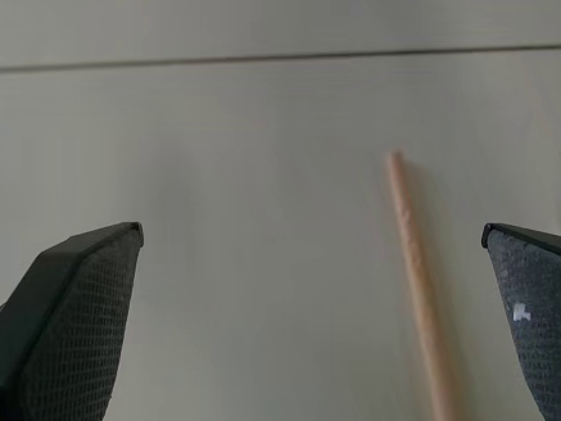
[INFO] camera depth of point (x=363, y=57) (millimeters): 154
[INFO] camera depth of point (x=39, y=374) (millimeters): 60
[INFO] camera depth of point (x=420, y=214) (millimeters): 147
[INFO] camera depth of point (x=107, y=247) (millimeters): 83
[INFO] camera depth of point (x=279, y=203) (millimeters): 143
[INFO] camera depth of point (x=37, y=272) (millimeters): 71
